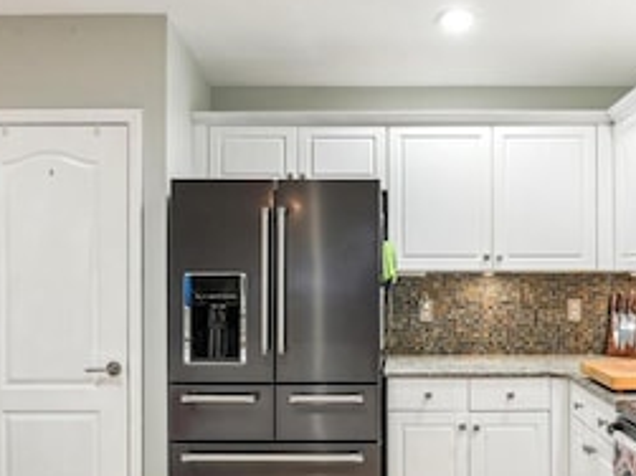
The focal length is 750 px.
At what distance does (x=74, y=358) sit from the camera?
3477 mm

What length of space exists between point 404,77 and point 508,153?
0.74 metres

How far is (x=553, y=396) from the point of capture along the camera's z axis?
3.46 m

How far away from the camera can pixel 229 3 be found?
11.3ft

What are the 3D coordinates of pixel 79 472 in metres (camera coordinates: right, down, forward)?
(-1.04, 1.05, 3.45)

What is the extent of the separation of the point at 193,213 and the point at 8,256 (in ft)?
2.79

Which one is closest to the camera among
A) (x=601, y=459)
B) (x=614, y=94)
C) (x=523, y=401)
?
(x=601, y=459)

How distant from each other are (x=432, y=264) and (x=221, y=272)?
112 cm

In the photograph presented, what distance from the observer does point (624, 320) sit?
12.6 feet

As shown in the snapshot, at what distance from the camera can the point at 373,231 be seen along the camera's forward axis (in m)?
3.35

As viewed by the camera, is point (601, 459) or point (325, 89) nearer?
point (601, 459)

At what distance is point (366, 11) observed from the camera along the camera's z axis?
3481 mm

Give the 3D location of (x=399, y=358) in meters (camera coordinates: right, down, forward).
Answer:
(0.45, 0.66, 4.03)

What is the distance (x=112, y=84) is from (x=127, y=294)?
0.94 m

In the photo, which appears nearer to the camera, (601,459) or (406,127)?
(601,459)

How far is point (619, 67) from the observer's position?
389 centimetres

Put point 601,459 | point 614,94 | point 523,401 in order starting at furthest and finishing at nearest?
point 614,94 → point 523,401 → point 601,459

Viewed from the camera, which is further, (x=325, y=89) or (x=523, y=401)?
(x=325, y=89)

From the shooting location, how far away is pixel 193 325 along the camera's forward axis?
340cm

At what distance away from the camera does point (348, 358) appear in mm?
3327

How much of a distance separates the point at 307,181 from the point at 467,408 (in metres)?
1.31

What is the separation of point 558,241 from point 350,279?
3.97ft

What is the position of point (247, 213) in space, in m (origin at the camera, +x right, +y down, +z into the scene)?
(-0.30, -0.10, 3.40)
